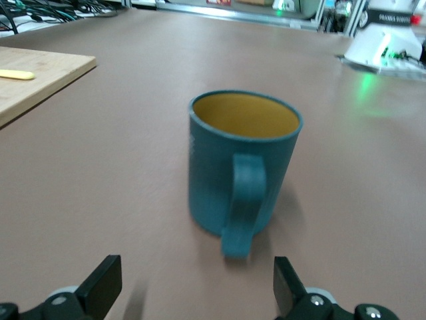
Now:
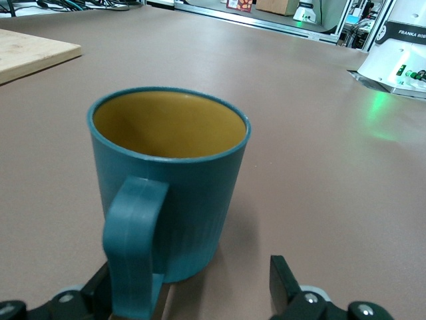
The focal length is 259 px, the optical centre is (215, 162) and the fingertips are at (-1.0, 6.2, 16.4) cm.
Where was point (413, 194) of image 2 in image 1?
[411, 159]
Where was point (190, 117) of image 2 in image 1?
[255, 110]
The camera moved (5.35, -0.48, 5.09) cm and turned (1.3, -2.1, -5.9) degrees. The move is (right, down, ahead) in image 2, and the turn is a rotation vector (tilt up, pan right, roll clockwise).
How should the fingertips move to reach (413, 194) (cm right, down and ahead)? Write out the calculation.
Match in image 1: (411, 159)
Lens distortion: small, but the parallax is too slight for a reliable depth
Estimated depth ~ 28.6 cm
Right of the camera ~ 22.2 cm
Down from the camera ~ 3.5 cm
From the fingertips = (right, down, depth) - fingertips = (22.2, 3.5, 28.6) - (-1.0, 6.2, 16.4) = (23.2, -2.7, 12.2) cm
Is that point where the fingertips would close? no
